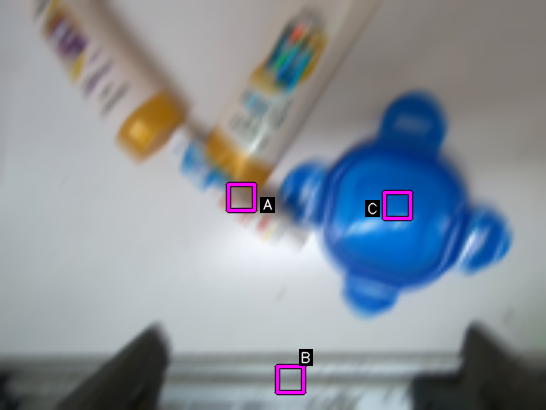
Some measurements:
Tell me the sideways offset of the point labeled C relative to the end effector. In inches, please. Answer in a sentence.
Measured left/right from the fingertips, the point labeled C sits 2.0 in right.
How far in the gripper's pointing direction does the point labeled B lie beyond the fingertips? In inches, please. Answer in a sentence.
In the pointing direction, the distance still to close between the jaws and the point labeled B is 2.9 in.
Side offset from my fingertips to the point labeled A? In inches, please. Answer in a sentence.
Compared with the fingertips, the point labeled A sits off to the side by 1.7 in left.
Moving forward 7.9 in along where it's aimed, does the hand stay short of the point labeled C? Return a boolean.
False
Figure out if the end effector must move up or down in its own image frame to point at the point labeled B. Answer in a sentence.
Judging by the wrist camera, the tool tip reaches alignment with the point labeled B by moving down.
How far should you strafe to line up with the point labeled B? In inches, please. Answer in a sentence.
The left/right displacement of the point labeled B relative to the tool tip is 0.6 in left.
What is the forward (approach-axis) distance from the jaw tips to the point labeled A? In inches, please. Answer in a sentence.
Along the gripper's pointing direction, the point labeled A lies ahead of the fingertips by 3.8 in.
